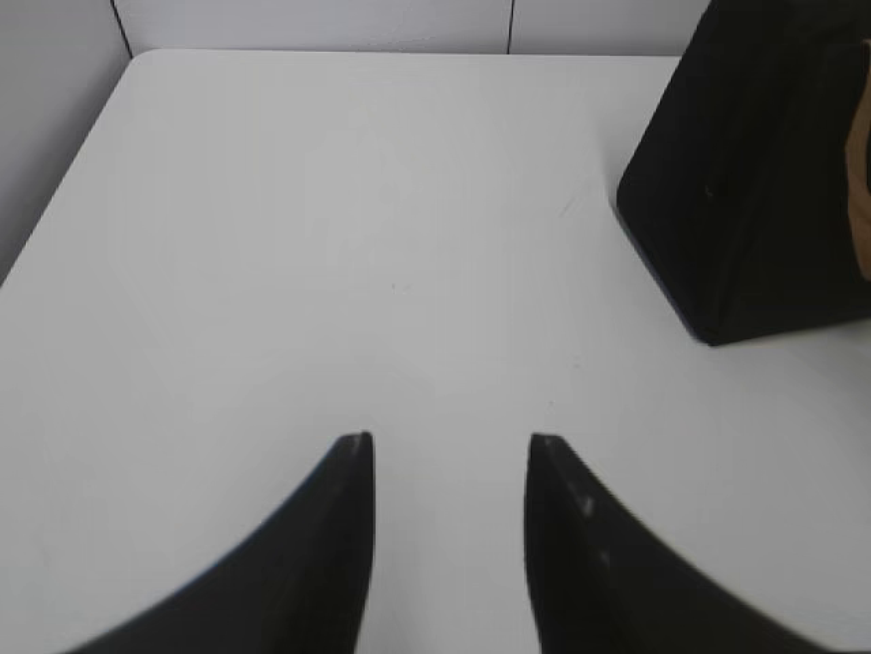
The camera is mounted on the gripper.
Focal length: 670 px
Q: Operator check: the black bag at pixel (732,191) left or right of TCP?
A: right
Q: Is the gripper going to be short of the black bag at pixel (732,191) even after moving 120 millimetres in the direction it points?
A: yes
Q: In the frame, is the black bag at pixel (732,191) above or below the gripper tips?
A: above
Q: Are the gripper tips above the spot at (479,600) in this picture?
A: yes
